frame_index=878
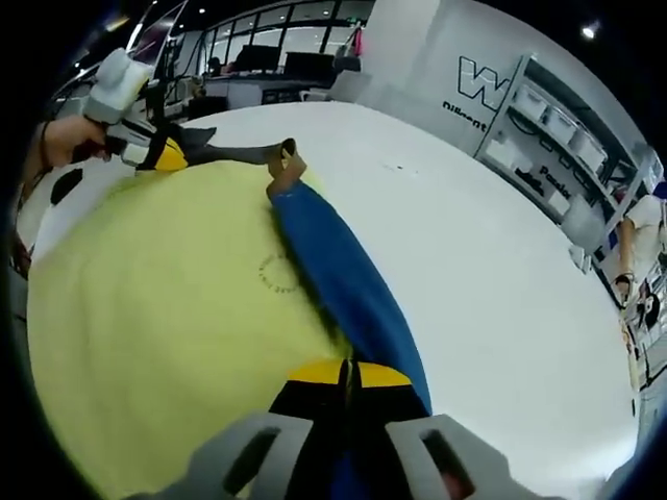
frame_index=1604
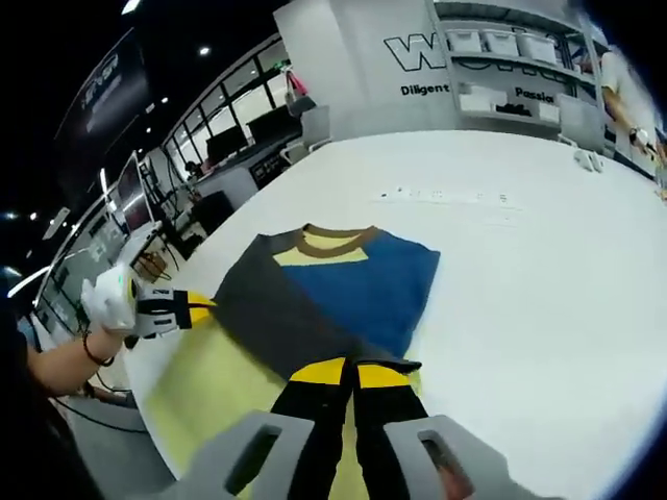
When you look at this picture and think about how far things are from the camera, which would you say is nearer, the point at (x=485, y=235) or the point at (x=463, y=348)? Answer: Pretty sure it's the point at (x=463, y=348).
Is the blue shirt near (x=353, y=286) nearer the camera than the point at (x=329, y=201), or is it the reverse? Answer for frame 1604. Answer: The blue shirt near (x=353, y=286) sits closer.
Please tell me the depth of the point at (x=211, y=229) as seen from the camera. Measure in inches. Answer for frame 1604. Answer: Maybe 89.6 in.
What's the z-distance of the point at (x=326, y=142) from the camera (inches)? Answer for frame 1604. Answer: It's roughly 71.0 in from the lens.
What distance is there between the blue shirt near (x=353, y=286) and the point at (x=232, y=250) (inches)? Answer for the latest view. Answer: The distance is about 12.3 in.
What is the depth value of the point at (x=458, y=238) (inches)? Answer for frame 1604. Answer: Approximately 10.7 in.
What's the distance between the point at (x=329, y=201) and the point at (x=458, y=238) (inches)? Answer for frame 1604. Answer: Approximately 11.1 in.
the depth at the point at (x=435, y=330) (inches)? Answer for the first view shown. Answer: Somewhere near 5.9 in.
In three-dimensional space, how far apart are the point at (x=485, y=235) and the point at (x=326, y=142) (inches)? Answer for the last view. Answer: 74.7 in or so.
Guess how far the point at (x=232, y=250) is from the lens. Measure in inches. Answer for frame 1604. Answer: It's 17.0 in away.
